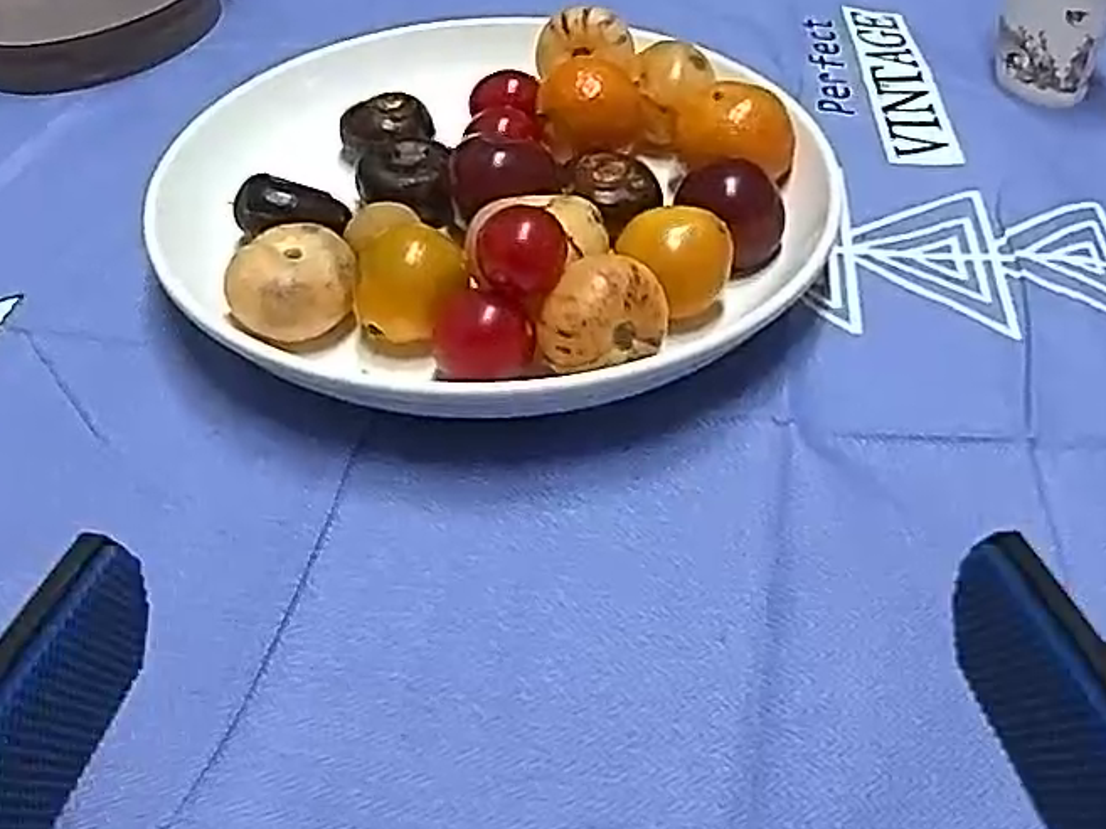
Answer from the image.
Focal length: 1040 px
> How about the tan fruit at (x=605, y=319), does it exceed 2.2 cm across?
Yes.
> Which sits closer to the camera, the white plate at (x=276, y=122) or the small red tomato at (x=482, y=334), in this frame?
The small red tomato.
